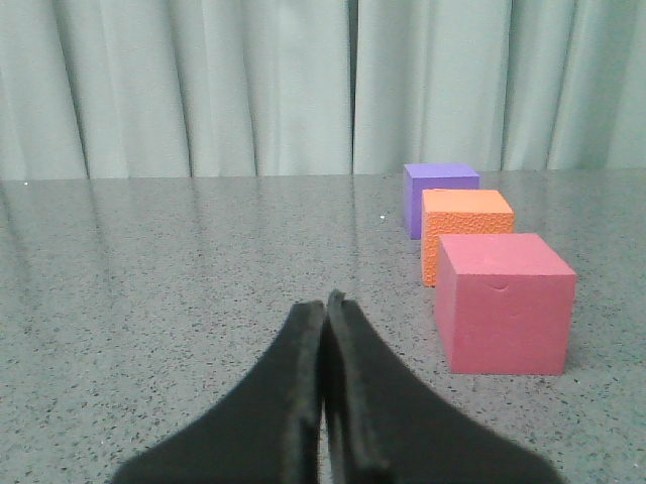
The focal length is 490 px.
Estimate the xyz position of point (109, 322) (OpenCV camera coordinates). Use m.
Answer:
(-0.147, 0.070, 0.342)

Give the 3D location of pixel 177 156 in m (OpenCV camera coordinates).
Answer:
(-0.218, -0.093, 0.737)

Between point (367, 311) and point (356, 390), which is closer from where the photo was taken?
point (356, 390)

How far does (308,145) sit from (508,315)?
1.670ft

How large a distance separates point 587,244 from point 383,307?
0.221 meters

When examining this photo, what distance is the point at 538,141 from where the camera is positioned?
70.4 centimetres

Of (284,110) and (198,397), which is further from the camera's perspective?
(284,110)

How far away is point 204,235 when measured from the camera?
505mm

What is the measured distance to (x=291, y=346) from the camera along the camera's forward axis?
94mm

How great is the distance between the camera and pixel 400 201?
59.6cm

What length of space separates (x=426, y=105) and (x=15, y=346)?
574 millimetres

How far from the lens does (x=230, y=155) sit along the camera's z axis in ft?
2.406

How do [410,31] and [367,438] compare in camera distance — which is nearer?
[367,438]

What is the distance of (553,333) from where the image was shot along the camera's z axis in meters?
0.260

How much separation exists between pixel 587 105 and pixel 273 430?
0.749m

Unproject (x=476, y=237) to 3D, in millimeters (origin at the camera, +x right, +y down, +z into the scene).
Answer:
(94, 11, 304)

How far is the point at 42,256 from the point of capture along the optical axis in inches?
18.17

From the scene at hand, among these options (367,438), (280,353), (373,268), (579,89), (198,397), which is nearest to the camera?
(367,438)

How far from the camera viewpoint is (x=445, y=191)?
40.5 cm

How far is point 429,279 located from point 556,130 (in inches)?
17.53

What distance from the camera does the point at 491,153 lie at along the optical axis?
70.3 cm

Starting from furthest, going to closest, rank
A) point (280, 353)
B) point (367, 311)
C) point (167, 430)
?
point (367, 311) > point (167, 430) > point (280, 353)

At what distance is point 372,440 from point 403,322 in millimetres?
269
